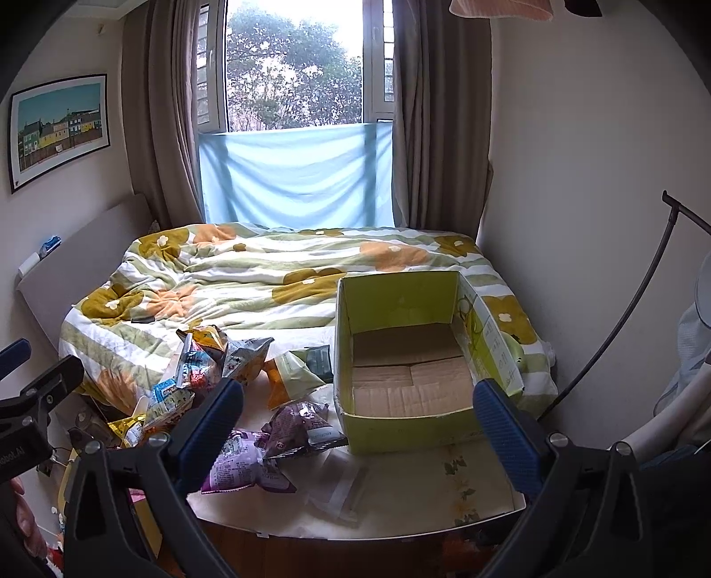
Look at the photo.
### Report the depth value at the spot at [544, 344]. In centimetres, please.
88.3cm

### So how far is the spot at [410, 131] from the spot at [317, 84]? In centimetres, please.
64.4cm

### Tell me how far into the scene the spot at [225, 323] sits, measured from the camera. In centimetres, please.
88.1cm

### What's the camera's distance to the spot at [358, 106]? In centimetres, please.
132.1cm

